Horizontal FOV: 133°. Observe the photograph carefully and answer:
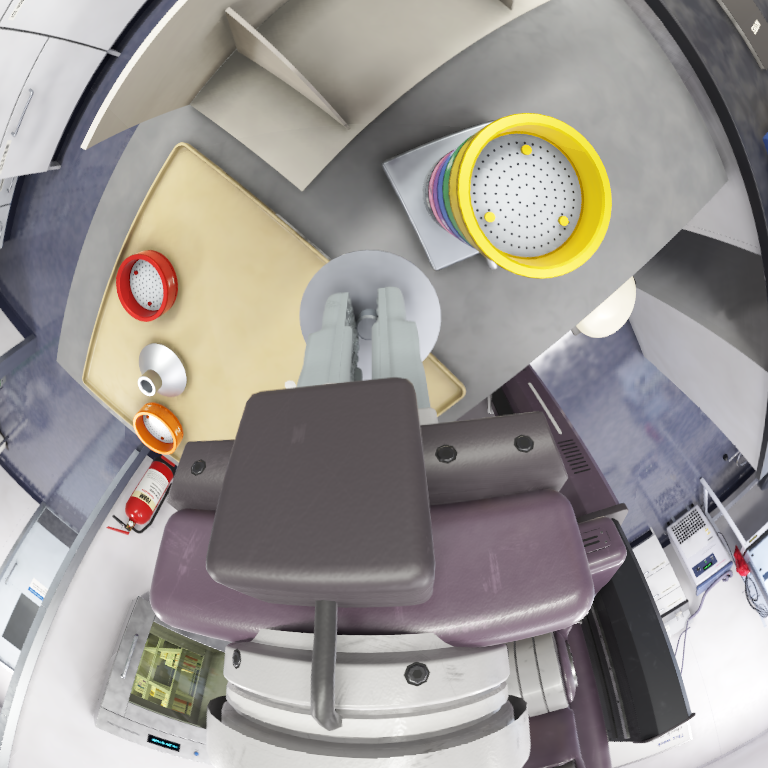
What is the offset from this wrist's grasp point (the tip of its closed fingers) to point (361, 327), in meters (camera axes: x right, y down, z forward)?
(-0.003, 0.006, -0.001)

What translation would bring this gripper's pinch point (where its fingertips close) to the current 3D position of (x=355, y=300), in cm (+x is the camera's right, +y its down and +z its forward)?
(-0.6, -0.8, 0.2)

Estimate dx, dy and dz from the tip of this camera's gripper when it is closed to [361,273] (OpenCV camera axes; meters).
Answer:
(-0.003, -0.019, -0.005)

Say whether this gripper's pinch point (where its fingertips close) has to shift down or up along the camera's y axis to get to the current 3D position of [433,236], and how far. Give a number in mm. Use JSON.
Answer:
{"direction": "up", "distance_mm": 118}

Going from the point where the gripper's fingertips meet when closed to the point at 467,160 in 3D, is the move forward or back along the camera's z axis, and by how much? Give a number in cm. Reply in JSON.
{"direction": "back", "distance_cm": 2.6}

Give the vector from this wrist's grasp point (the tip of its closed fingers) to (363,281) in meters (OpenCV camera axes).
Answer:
(-0.002, -0.016, -0.003)

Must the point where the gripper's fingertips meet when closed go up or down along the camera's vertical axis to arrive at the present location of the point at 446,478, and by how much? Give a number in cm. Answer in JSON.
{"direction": "down", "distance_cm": 5.2}

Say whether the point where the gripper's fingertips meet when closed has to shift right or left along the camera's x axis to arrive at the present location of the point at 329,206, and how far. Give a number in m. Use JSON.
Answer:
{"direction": "left", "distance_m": 0.051}

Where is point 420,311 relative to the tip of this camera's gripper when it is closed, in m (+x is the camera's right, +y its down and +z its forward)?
(0.026, -0.003, 0.005)

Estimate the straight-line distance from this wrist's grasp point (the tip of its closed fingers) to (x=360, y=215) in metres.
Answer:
0.225

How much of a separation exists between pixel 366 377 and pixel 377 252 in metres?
0.067

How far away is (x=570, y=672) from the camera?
0.199 metres

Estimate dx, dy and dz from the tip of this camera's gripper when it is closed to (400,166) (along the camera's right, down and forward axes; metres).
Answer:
(0.024, -0.180, 0.122)

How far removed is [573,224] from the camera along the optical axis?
160 mm

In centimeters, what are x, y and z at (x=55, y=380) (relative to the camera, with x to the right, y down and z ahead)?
(-211.1, -2.2, 138.5)

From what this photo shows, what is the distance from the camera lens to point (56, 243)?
96.3 centimetres

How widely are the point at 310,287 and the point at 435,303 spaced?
6.1 centimetres

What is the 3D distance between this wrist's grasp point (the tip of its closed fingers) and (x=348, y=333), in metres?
0.035

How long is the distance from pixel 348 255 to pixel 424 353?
63 millimetres

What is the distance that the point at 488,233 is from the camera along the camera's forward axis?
16.7cm
